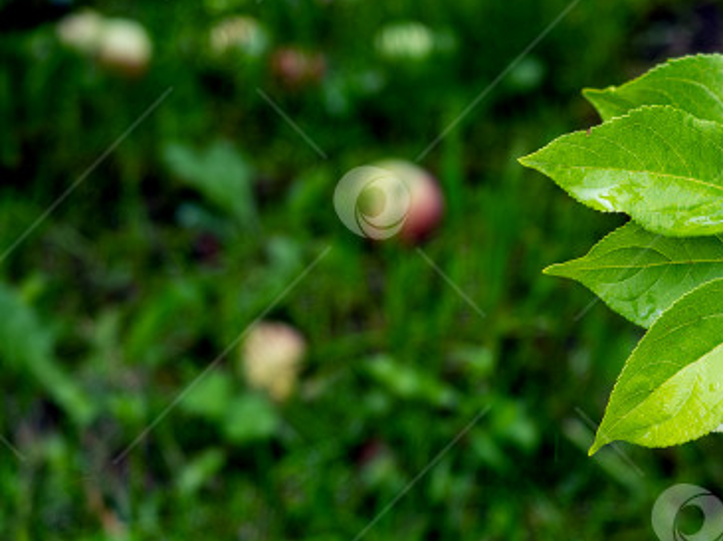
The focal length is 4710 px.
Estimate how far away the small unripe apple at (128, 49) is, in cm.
310.3
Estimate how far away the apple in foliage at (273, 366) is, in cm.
270.6
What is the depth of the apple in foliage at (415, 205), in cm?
295.4
